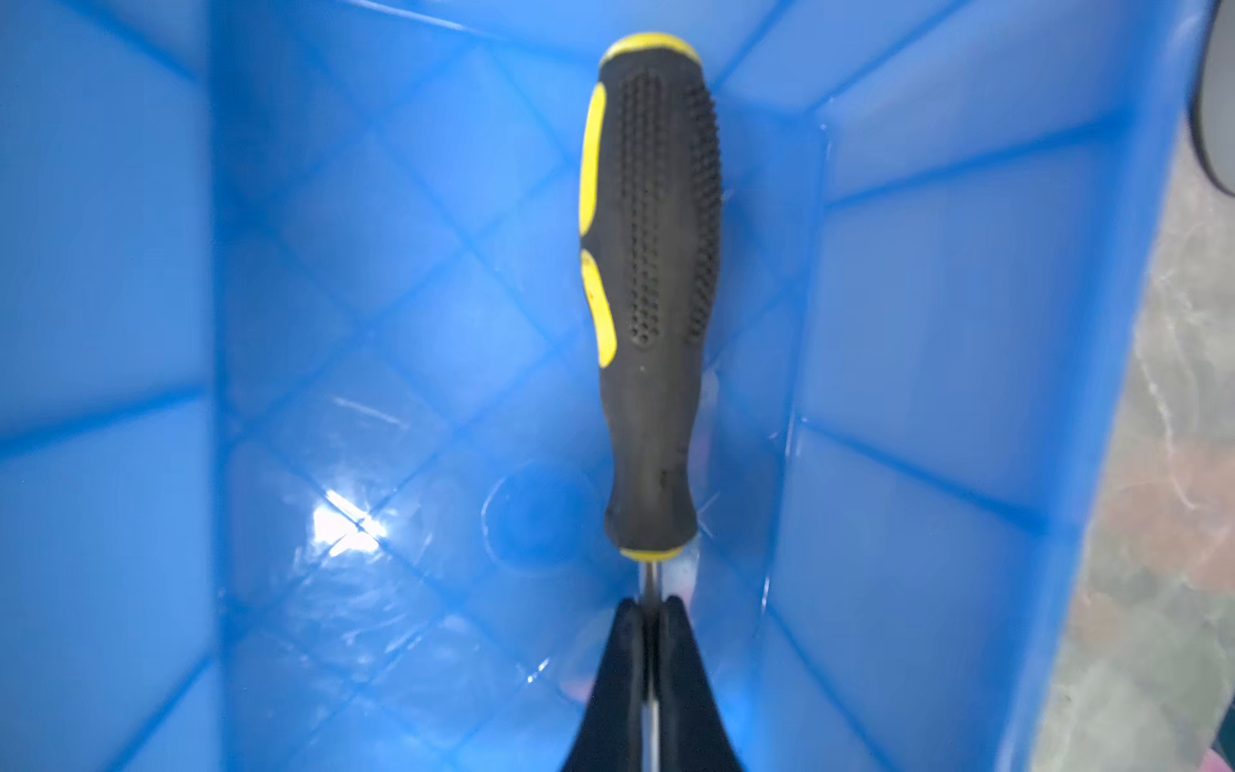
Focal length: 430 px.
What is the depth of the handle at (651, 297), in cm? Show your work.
Actual span ~ 2.1 cm
Endpoints: (587, 295), (713, 299)
Apparent span = sqrt((713 - 587)**2 + (299 - 295)**2) = 126 px
Distance from the camera = focal length * actual span / apparent span = 430 * 2.1 / 126 = 7.2 cm
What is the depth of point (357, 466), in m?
0.085
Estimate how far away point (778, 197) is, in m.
0.099
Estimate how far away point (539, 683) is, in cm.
10.4
